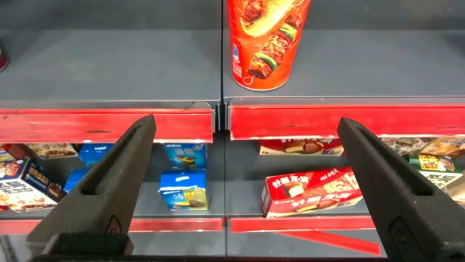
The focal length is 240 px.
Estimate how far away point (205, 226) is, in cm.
56.2
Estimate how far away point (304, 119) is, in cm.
25.3
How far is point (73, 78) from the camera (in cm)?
29.0
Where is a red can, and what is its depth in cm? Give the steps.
Position in the image: (265, 40)
Endpoints: (230, 45), (297, 45)
Size in the image = 297 - 230 = 67 px
Real size ~ 6.5 cm
Distance from the camera = focal length * real size / size in the image = 240 * 6.5 / 67 = 23.3 cm
